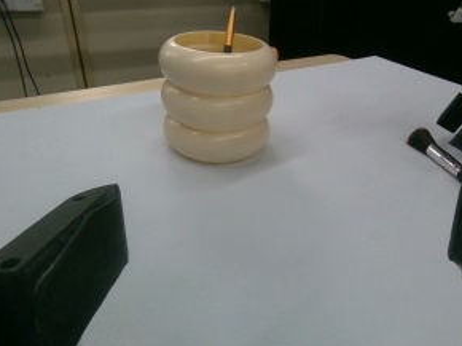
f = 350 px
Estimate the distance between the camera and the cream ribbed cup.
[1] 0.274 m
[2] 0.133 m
1
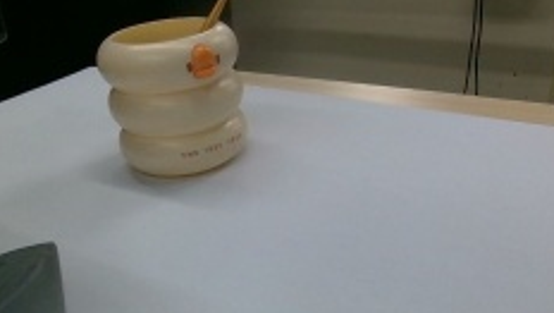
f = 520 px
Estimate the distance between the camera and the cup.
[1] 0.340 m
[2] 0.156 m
1
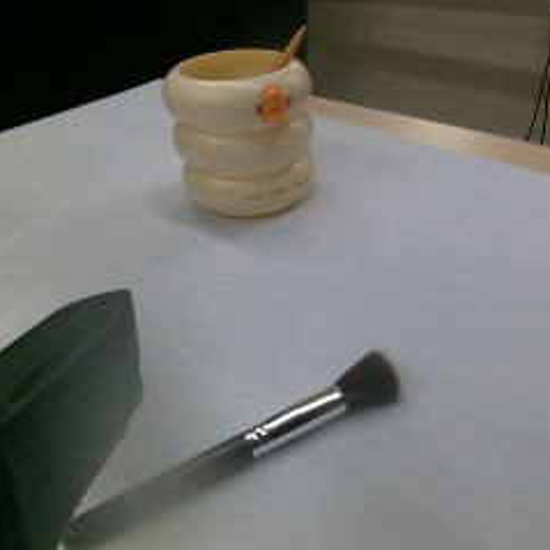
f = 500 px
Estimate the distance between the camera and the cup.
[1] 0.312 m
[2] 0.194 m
1
